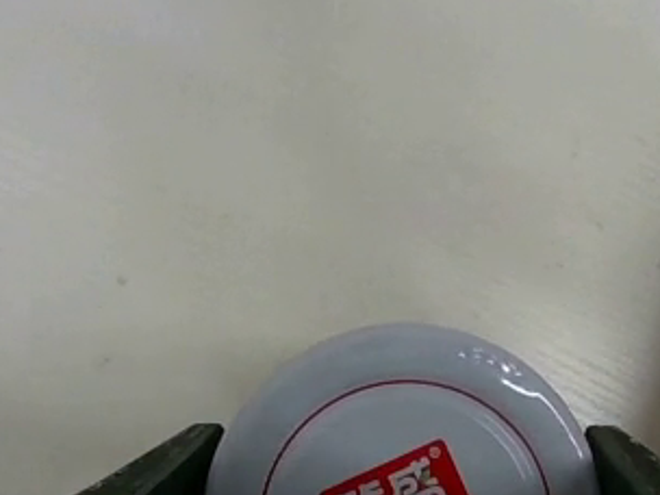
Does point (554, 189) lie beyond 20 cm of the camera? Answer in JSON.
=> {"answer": true}
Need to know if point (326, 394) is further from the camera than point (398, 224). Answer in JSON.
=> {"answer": false}
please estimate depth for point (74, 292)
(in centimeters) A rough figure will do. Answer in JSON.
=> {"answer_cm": 26}
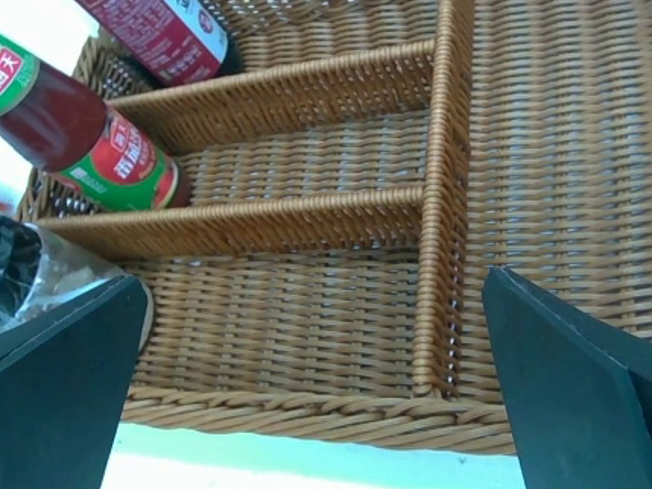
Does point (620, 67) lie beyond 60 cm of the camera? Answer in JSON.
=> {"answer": false}
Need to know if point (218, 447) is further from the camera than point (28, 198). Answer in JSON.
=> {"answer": false}
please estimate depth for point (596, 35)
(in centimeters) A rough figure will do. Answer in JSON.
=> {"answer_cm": 31}
